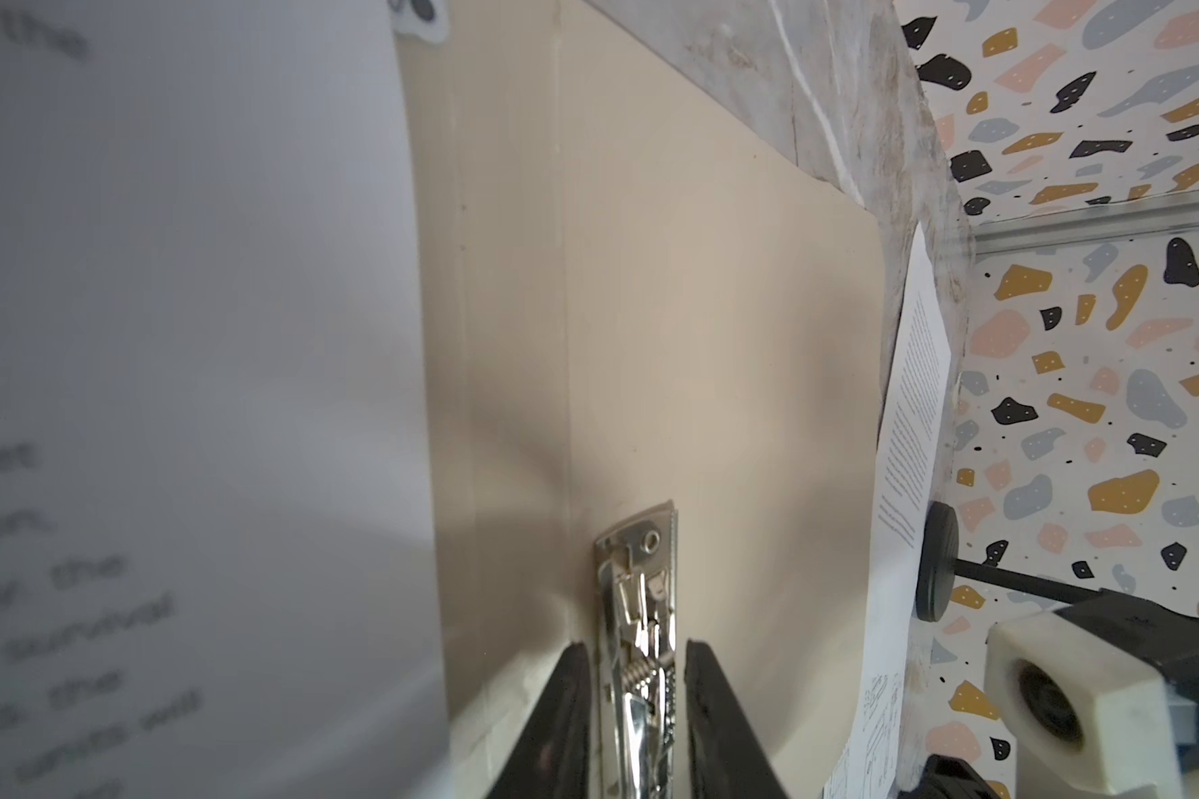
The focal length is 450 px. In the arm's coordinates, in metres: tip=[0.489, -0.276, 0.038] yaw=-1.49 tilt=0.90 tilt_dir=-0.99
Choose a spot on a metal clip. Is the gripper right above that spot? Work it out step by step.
Metal clip: at (638, 547)
Spot straight below the gripper: (573, 638)
Offset right in the picture: about 0.018 m
Offset up in the picture: about 0.017 m
Picture right, in the arm's axes = (cos(yaw), sin(yaw)) = (cos(-1.49), sin(-1.49)) = (0.081, -0.997)
Picture up, in the arm's axes = (-sin(yaw), cos(yaw)) = (0.997, 0.081)
Move = offset right * picture right + offset up * picture up = 0.018 * (0.081, -0.997) + 0.017 * (0.997, 0.081) = (0.018, -0.017) m
Goal = tip + move = (0.489, -0.276) + (0.018, -0.017) = (0.507, -0.293) m
Length of the move = sqrt(0.018^2 + (-0.017)^2) = 0.025 m
Lined up (within 0.02 m)? 0.025 >= 0.02, so no
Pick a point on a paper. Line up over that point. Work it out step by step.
Paper: at (223, 639)
Spot straight below the gripper: (573, 638)
Offset right in the picture: about -0.060 m
Offset up in the picture: about 0.026 m
Picture right, in the arm's axes = (cos(yaw), sin(yaw)) = (cos(-1.49), sin(-1.49)) = (0.081, -0.997)
Picture up, in the arm's axes = (-sin(yaw), cos(yaw)) = (0.997, 0.081)
Move = offset right * picture right + offset up * picture up = -0.060 * (0.081, -0.997) + 0.026 * (0.997, 0.081) = (0.021, 0.062) m
Goal = tip + move = (0.489, -0.276) + (0.021, 0.062) = (0.510, -0.214) m
Length of the move = sqrt(0.021^2 + 0.062^2) = 0.065 m
Lined up before the move (within 0.02 m)? 0.065 >= 0.02, so no
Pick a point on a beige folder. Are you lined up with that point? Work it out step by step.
Beige folder: at (656, 279)
Spot straight below the gripper: (573, 638)
Offset right in the picture: about 0.027 m
Offset up in the picture: about 0.081 m
Picture right, in the arm's axes = (cos(yaw), sin(yaw)) = (cos(-1.49), sin(-1.49)) = (0.081, -0.997)
Picture up, in the arm's axes = (-sin(yaw), cos(yaw)) = (0.997, 0.081)
Move = offset right * picture right + offset up * picture up = 0.027 * (0.081, -0.997) + 0.081 * (0.997, 0.081) = (0.083, -0.020) m
Goal = tip + move = (0.489, -0.276) + (0.083, -0.020) = (0.572, -0.296) m
Length of the move = sqrt(0.083^2 + (-0.020)^2) = 0.085 m
Lined up (within 0.02 m)? 0.085 >= 0.02, so no
